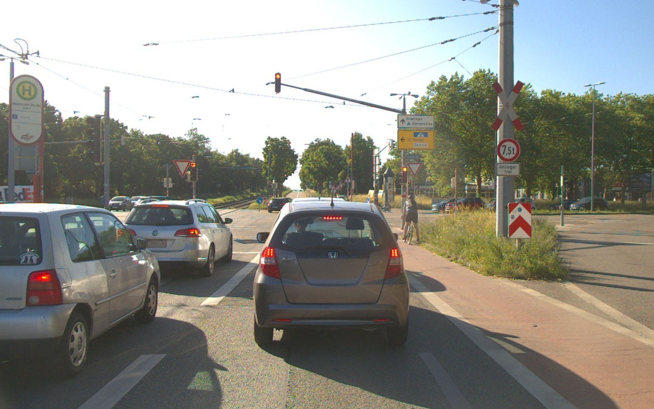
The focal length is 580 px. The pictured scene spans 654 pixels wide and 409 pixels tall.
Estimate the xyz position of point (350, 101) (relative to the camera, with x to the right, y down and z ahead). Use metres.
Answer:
(1.15, -4.90, 28.87)

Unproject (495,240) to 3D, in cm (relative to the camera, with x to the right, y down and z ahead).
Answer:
(460, 94, 1578)

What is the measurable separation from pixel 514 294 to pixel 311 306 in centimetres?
532

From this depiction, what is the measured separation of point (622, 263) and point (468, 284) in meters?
6.64

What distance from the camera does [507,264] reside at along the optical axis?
12.6m

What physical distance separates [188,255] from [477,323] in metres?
5.79

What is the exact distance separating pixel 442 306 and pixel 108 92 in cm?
987

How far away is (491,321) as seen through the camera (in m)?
7.58

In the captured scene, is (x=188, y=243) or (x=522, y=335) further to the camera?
(x=188, y=243)

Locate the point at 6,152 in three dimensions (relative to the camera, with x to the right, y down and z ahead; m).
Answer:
(-34.16, -5.25, 62.61)

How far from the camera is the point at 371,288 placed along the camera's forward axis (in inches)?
230

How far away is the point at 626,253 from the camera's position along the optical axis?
1771 centimetres

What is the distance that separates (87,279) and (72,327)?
499 mm

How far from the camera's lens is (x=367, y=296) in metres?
5.81

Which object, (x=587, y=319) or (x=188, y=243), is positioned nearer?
(x=587, y=319)

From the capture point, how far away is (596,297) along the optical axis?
31.6 feet

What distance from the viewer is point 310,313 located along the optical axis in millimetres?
5790

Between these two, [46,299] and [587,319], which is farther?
[587,319]

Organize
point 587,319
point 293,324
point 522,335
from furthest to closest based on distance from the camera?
point 587,319 → point 522,335 → point 293,324

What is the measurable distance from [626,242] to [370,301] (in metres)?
19.9

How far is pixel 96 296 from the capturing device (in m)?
5.39

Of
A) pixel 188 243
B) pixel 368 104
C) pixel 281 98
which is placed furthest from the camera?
pixel 368 104

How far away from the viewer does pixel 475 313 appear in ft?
26.7
